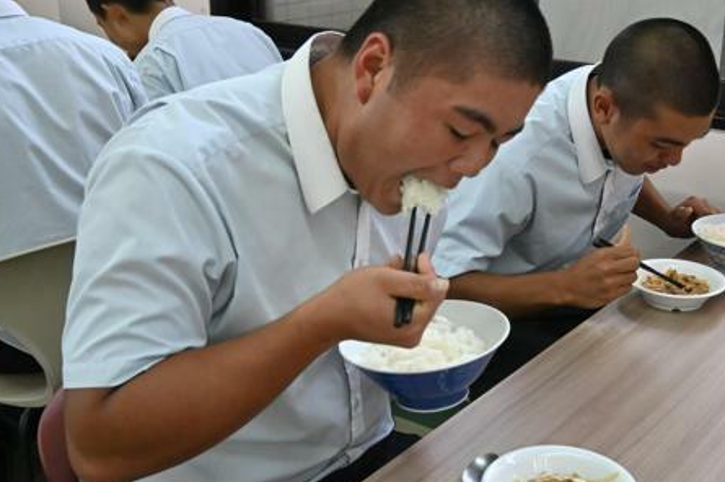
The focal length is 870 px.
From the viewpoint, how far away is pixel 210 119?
1217mm

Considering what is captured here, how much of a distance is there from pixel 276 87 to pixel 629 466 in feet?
2.45

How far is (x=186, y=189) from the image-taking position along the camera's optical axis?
1.12m

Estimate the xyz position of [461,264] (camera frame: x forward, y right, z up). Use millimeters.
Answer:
(1928, 221, -52)

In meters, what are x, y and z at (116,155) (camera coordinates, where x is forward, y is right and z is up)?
(1.12, -0.31, 0.11)

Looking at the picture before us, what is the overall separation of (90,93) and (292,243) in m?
1.32

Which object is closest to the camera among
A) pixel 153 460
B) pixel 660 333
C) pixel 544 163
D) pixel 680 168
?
pixel 153 460

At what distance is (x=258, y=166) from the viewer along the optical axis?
3.97ft

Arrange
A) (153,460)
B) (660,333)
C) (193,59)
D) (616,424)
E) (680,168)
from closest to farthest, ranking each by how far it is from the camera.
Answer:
(153,460)
(616,424)
(660,333)
(680,168)
(193,59)

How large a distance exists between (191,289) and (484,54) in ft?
1.56

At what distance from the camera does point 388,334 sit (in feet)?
3.51

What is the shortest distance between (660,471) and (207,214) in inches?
28.2

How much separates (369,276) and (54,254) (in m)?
0.96

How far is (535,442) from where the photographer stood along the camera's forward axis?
1271mm

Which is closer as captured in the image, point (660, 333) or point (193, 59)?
point (660, 333)

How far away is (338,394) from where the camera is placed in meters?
1.35

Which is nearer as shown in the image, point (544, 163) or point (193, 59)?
point (544, 163)

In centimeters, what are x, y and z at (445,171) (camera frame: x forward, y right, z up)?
(116, 11, 9)

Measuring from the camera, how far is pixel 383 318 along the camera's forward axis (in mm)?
1051

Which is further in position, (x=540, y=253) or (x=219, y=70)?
(x=219, y=70)

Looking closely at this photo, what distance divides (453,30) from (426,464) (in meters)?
0.59

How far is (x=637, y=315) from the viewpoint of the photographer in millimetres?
1714

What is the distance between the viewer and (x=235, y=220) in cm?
119
